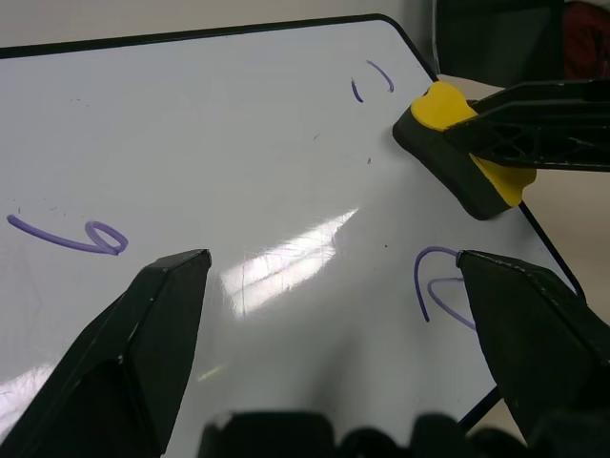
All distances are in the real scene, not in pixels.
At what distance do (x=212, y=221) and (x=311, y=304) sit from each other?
4.7cm

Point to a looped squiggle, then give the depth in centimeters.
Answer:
(77, 245), 11.9 centimeters

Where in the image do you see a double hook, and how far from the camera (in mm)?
(431,290), 159 mm

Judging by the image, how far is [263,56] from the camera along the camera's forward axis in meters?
0.18

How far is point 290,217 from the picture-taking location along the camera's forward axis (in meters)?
0.15

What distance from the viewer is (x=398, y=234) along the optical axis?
0.17 m

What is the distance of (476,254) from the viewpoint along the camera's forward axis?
9.7 cm

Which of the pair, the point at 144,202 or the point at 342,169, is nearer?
the point at 144,202

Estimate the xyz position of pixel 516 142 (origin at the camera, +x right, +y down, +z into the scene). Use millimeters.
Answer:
(86, -36, 152)

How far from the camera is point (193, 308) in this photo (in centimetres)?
9.1

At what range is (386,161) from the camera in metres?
0.18

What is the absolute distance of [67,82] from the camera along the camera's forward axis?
0.462 ft

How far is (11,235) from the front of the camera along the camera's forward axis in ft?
0.37

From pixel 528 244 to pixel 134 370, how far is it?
20.0 centimetres

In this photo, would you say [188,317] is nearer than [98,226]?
Yes

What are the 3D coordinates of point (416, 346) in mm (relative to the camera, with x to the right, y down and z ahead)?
(43, 44, 143)

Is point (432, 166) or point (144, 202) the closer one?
point (144, 202)

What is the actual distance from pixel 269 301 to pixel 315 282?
0.064ft

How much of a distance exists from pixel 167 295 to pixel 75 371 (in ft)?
0.07
